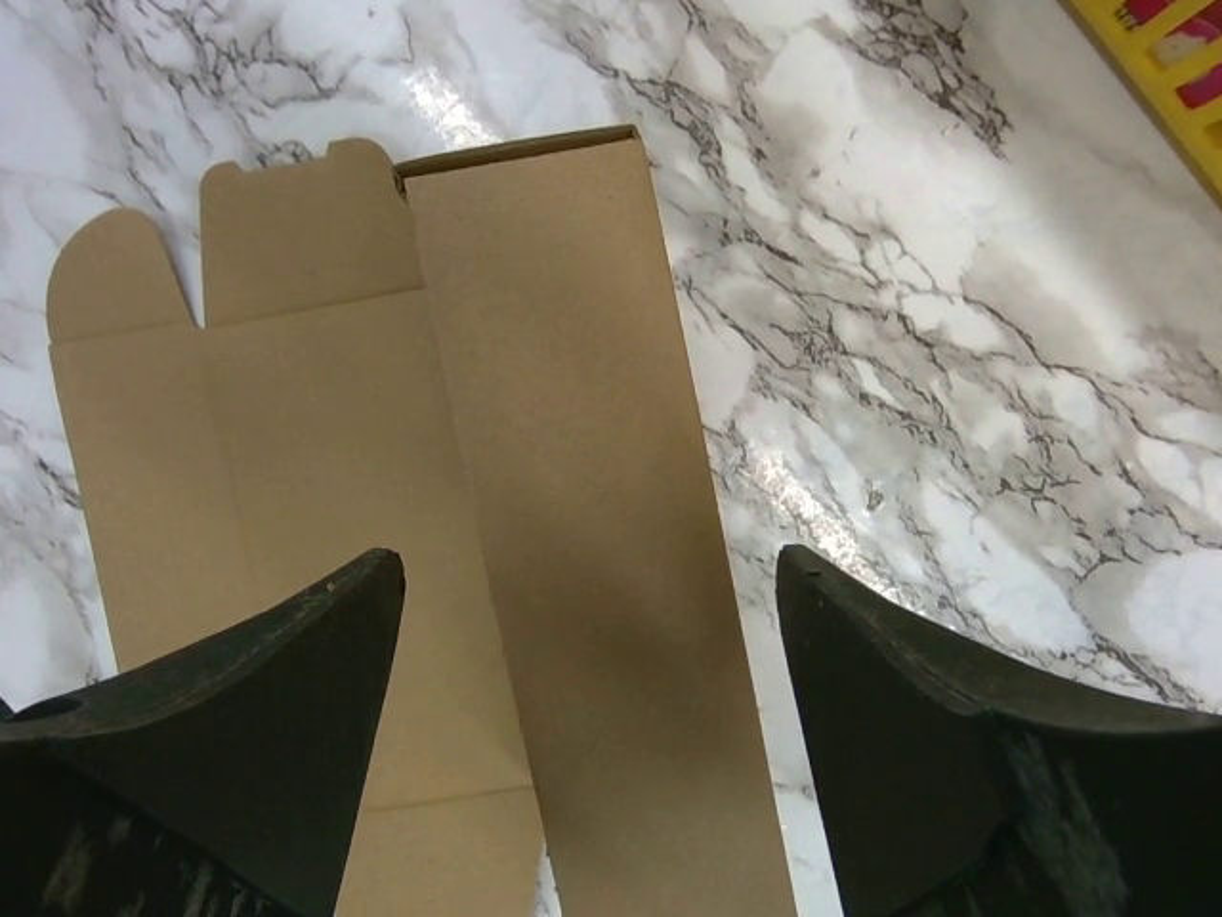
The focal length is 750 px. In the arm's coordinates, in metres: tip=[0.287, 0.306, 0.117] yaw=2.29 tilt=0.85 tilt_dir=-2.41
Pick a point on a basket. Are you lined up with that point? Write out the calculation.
Basket: at (1165, 42)
Going straight down, the gripper lands at: (586, 559)
Gap right in the picture: about 0.160 m
Gap up in the picture: about 0.135 m
Picture right, in the arm's axes = (cos(yaw), sin(yaw)) = (cos(2.29), sin(2.29)) = (-0.659, 0.752)
Picture up, in the arm's axes = (-sin(yaw), cos(yaw)) = (-0.752, -0.659)
Move = gap right * picture right + gap up * picture up = 0.160 * (-0.659, 0.752) + 0.135 * (-0.752, -0.659) = (-0.207, 0.031) m
Target = tip + move = (0.287, 0.306) + (-0.207, 0.031) = (0.080, 0.337) m
Length of the move = sqrt((-0.207)^2 + 0.031^2) = 0.209 m
Lined up (within 0.02 m)? 0.209 >= 0.02, so no
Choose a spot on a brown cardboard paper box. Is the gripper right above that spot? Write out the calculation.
Brown cardboard paper box: at (384, 323)
Going straight down, the gripper lands at: (586, 559)
Gap right in the picture: about -0.070 m
Gap up in the picture: about 0.064 m
Picture right, in the arm's axes = (cos(yaw), sin(yaw)) = (cos(2.29), sin(2.29)) = (-0.659, 0.752)
Picture up, in the arm's axes = (-sin(yaw), cos(yaw)) = (-0.752, -0.659)
Move = gap right * picture right + gap up * picture up = -0.070 * (-0.659, 0.752) + 0.064 * (-0.752, -0.659) = (-0.002, -0.095) m
Target = tip + move = (0.287, 0.306) + (-0.002, -0.095) = (0.285, 0.211) m
Length of the move = sqrt((-0.002)^2 + (-0.095)^2) = 0.095 m
Lined up (within 0.02 m)? 0.095 >= 0.02, so no
